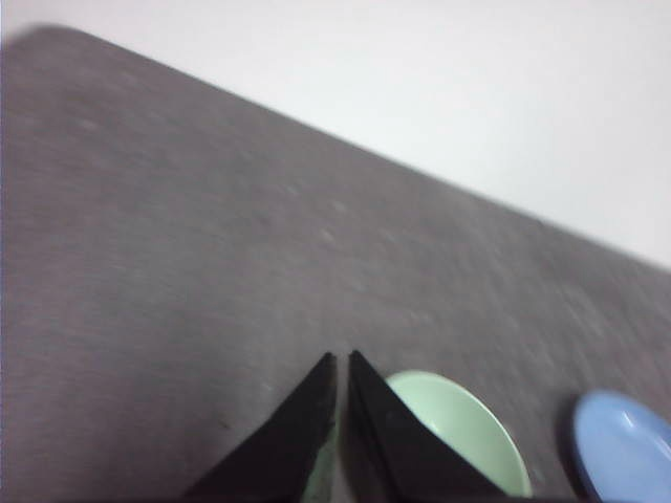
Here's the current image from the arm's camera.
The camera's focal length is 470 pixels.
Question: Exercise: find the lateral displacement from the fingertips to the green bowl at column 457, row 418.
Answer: Right by 9.5 centimetres.

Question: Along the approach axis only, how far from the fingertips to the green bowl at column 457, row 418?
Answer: 22.1 centimetres.

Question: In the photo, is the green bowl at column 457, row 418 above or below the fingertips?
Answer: Below.

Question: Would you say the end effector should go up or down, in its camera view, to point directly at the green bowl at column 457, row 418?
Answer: Down.

